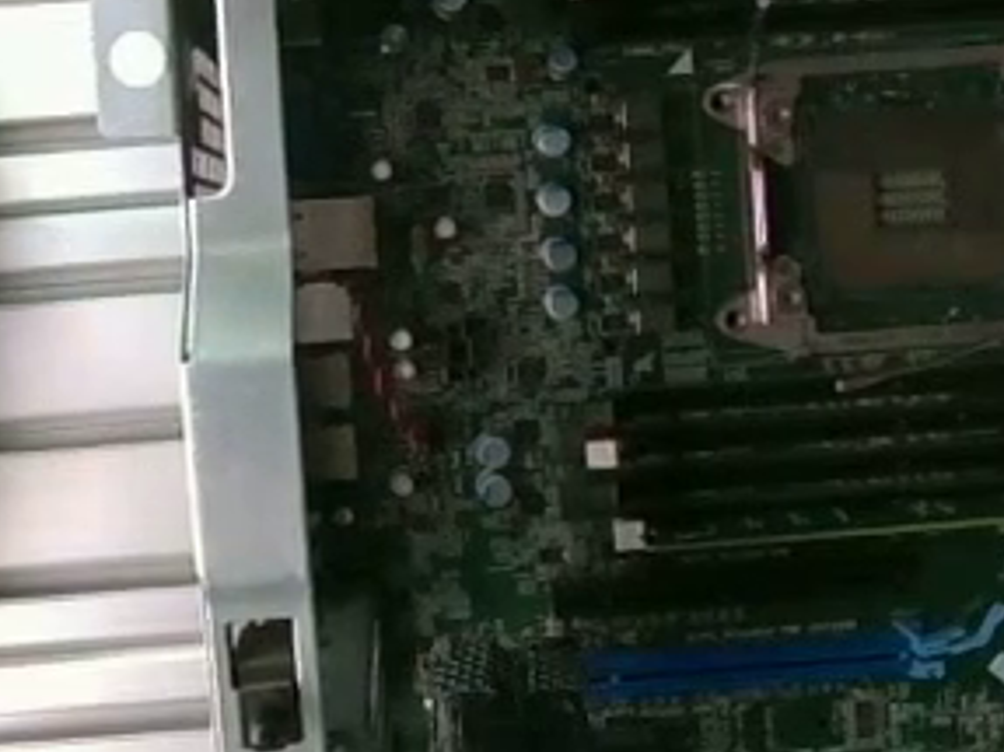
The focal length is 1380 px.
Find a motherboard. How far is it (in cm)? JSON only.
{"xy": [872, 341], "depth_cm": 35.2}
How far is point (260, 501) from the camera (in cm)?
20.3
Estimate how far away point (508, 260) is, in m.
0.352
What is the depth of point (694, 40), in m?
0.350
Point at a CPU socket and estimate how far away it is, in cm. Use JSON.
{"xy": [904, 169], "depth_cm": 35.2}
